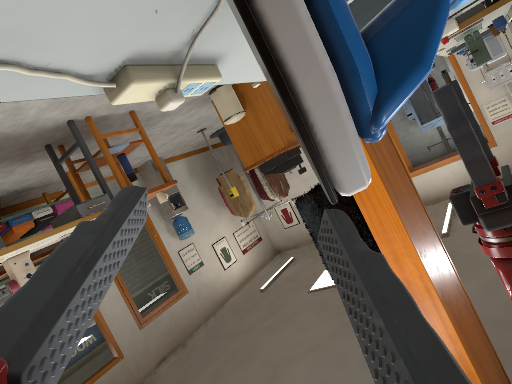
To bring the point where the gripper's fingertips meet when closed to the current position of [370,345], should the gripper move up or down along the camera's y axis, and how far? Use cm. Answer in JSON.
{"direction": "down", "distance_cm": 3.4}

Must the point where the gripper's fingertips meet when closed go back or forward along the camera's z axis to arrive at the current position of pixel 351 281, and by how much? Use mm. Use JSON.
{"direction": "back", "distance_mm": 45}

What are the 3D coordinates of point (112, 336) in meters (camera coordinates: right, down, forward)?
(-1.823, 1.836, 4.556)

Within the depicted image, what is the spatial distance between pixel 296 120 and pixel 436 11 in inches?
4.06

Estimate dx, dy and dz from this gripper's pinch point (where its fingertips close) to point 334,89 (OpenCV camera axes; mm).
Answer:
(53, -68, 33)

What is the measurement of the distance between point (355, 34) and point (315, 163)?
76 millimetres

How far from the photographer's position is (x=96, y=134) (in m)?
2.772

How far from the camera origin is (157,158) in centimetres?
314.4

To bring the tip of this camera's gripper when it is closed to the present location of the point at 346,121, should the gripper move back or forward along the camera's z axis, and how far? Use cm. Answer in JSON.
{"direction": "forward", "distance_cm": 4.5}

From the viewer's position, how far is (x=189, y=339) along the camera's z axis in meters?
5.305

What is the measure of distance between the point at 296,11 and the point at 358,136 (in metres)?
0.083

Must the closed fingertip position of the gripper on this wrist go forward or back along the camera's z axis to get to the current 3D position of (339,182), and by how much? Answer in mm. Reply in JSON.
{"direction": "forward", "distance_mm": 68}

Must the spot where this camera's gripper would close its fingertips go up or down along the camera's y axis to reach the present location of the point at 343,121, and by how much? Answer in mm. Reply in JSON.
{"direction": "up", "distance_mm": 52}

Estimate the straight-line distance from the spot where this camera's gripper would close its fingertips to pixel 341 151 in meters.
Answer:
0.090

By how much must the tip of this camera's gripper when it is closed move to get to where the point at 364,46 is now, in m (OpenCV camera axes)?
(0.071, -0.093, 0.037)

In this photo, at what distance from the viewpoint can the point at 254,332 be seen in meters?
4.410

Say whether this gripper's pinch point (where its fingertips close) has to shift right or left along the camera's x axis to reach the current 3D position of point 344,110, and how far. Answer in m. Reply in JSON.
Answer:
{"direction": "right", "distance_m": 0.061}

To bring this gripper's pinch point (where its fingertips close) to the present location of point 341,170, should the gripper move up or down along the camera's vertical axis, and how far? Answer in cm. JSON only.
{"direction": "up", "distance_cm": 2.4}

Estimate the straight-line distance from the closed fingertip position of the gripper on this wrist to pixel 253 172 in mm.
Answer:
6587

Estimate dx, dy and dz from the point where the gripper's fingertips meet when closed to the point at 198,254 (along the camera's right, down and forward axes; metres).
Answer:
(-0.965, 1.048, 5.906)
